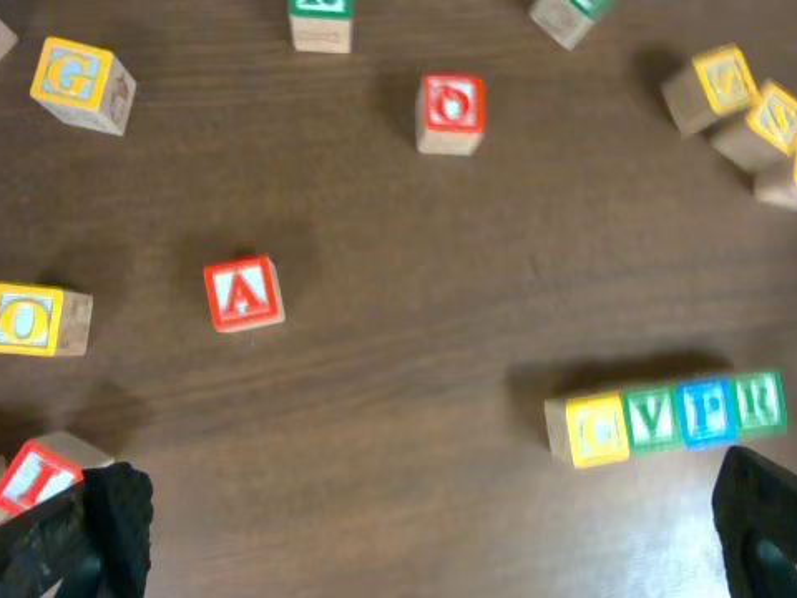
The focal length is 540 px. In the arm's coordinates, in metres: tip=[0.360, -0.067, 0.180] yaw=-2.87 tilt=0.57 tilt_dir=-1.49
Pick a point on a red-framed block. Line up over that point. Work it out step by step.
Red-framed block: pixel (243, 279)
Where the gripper would land: (368, 402)
Error right in the image ≈ -0.060 m
Error up in the image ≈ 0.059 m
Image right, in the arm's axes = (cos(yaw), sin(yaw)) = (cos(-2.87), sin(-2.87)) = (-0.963, -0.268)
Image up, in the arm's axes = (-sin(yaw), cos(yaw)) = (0.268, -0.963)
Move = error right × image right + error up × image up = -0.060 × (-0.963, -0.268) + 0.059 × (0.268, -0.963) = (0.074, -0.041) m
Target = tip + move = (0.360, -0.067) + (0.074, -0.041) = (0.434, -0.108) m
Distance to move = √(0.074² + (-0.041)²) = 0.085 m
Lined up before moving (within 0.02 m)? 0.085 ≥ 0.02, so no
